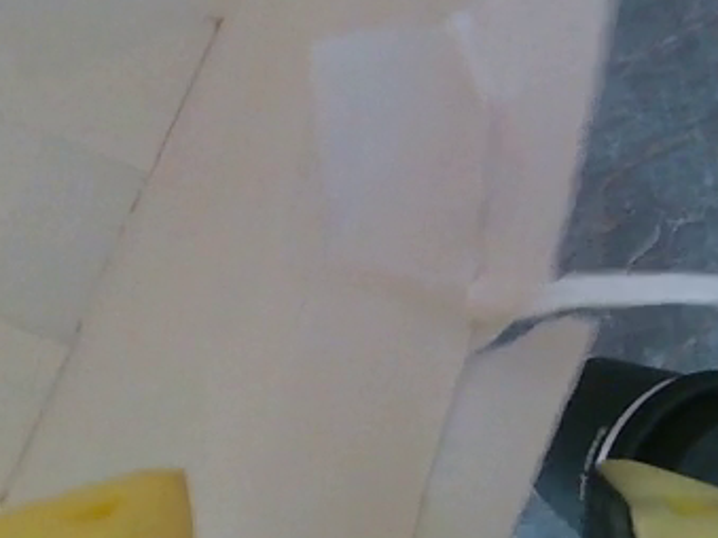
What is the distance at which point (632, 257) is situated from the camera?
402mm

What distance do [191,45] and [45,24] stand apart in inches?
2.15

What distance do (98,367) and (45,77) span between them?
11.3cm

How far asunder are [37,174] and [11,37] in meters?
0.052

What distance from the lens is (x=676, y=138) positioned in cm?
40.2

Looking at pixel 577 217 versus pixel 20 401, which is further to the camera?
pixel 577 217

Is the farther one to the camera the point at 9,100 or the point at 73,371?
the point at 73,371

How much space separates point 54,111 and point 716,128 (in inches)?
12.23

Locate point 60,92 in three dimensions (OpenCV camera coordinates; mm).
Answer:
(-113, -67, 311)

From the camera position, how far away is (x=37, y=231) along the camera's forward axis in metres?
0.317

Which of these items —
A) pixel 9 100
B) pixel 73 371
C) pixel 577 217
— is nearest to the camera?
pixel 9 100

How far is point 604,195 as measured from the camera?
39.3 cm

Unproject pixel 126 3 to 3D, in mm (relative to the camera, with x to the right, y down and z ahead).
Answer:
(-90, -103, 315)

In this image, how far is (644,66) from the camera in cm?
39.2

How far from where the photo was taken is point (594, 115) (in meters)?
0.386

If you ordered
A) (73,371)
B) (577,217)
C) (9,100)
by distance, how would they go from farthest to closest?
(577,217) > (73,371) > (9,100)

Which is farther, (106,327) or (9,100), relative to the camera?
(106,327)

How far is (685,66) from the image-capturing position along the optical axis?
1.311 ft

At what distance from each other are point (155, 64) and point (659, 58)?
0.238m

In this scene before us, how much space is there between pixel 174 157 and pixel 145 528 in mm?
259

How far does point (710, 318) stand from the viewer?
0.421 m

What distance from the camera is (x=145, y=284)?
0.329 metres

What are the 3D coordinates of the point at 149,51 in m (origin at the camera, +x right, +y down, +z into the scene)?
(-0.082, -0.085, 0.321)
